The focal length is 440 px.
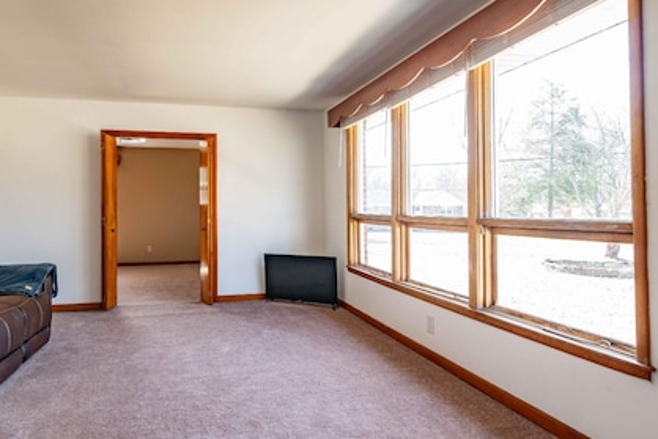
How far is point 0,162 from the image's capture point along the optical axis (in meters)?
4.41

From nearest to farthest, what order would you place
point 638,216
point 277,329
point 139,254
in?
point 638,216, point 277,329, point 139,254

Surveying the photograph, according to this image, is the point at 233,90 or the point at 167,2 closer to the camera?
the point at 167,2

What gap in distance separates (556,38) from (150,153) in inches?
296

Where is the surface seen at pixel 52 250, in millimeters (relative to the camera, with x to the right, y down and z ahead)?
(-3030, 343, 4569)

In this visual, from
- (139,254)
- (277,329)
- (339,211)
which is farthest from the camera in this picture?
(139,254)

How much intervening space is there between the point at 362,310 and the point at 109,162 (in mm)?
3103

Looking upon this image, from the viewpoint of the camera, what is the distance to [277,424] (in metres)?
2.35

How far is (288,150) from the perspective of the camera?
5.39 meters

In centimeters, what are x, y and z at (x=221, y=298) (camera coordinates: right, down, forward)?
(-129, 92, 514)

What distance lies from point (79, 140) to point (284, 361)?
3.39 metres

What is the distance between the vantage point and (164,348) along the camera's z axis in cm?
348

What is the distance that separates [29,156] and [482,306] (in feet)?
15.3

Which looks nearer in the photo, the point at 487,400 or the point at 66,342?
the point at 487,400

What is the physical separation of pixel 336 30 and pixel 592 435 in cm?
263

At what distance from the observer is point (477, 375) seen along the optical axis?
113 inches

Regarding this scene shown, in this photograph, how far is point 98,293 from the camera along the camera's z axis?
4.72 metres

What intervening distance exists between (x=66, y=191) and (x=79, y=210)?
0.81 ft

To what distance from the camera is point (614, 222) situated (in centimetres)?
207

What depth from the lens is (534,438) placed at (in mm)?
2299

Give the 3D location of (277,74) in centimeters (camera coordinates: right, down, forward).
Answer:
(-48, -131, 389)

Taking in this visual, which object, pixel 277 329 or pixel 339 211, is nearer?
pixel 277 329

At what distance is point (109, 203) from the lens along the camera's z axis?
460 centimetres
